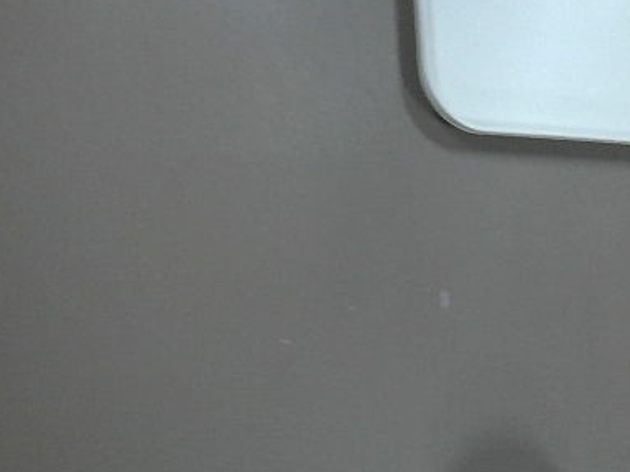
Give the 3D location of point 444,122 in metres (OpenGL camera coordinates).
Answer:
(0.068, 0.060, -0.403)

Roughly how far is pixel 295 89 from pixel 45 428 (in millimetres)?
189

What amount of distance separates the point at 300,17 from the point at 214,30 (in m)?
0.05

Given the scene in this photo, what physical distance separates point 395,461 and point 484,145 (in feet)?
0.56

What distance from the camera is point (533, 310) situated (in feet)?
1.32

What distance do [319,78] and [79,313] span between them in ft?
0.53

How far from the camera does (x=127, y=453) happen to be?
12.25 inches

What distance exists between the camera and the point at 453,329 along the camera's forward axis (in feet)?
1.25

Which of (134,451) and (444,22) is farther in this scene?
(444,22)

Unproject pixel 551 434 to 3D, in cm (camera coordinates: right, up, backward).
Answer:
(12.1, -10.2, -39.0)

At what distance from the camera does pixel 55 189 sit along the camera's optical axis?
1.052 feet

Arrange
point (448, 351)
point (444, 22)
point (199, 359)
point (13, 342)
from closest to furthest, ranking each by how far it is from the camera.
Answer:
1. point (13, 342)
2. point (199, 359)
3. point (448, 351)
4. point (444, 22)

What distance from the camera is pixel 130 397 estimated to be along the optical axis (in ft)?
1.04

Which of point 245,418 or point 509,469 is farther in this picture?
point 509,469

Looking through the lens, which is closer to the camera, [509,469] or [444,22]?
[509,469]

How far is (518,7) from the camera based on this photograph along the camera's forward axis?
0.44 metres

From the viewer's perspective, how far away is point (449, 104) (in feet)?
1.33

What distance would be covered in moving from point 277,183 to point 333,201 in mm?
29

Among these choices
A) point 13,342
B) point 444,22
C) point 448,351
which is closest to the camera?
point 13,342

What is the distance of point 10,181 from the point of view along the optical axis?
12.39 inches

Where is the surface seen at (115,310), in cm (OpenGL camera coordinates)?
(-8.3, -3.1, -32.0)

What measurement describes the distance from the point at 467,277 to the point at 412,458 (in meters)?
0.09

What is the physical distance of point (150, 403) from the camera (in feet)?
1.04
